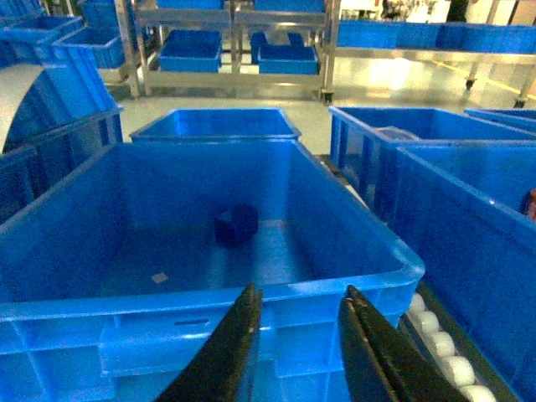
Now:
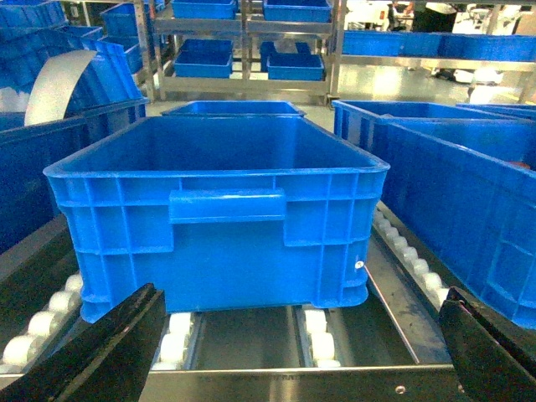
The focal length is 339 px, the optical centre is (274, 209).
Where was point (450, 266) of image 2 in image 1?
[482, 349]
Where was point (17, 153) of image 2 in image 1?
out of view
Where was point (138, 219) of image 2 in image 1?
[61, 360]
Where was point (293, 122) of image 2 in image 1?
[286, 149]
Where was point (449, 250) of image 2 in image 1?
[481, 329]
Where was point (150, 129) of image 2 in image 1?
[114, 161]
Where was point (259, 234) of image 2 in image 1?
hidden
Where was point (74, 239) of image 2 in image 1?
out of view
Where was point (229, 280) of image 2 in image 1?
out of view
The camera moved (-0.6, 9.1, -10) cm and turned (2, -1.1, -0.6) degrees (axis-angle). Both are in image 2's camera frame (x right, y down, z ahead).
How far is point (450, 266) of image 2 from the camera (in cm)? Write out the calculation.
Same point in image 1: (482, 349)
Lens distortion: small
Without the rotation = (482, 349) rotated by (-2, 1.1, 0.6) degrees = (493, 367)
Shift in y = 367 - 266 = 101 px
Pixels from centre = 367 - 209 = 158 px
Depth = (focal length * move down - pixels from centre * move ahead) / shift = (339 * 9.1 - 158 * (-10)) / 101 = (3084.9 - (-1580)) / 101 = 4664.9 / 101 = 46.2 cm
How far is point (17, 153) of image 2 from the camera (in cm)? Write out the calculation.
Same point in image 1: out of view, so can't triangulate
Depth by eye ≈ 47.7 cm
